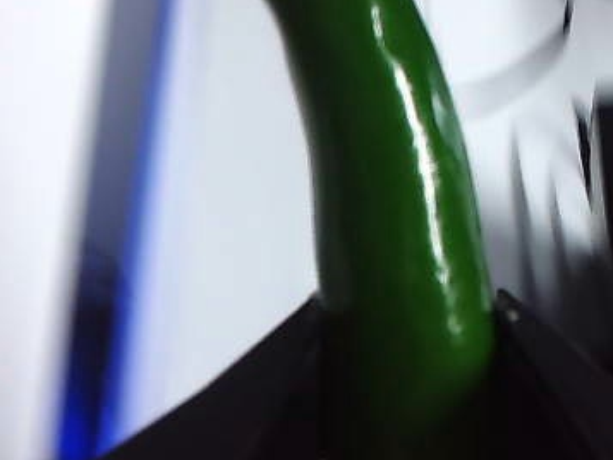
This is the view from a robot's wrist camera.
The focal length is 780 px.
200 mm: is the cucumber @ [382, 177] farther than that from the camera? no
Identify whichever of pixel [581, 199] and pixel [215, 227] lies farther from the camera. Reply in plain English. It's pixel [581, 199].
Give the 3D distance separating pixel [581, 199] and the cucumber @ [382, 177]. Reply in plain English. It comes to 430 mm.
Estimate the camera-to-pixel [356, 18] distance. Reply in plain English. 106 mm.
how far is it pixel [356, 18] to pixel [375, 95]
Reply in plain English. Best guess: 11 mm.
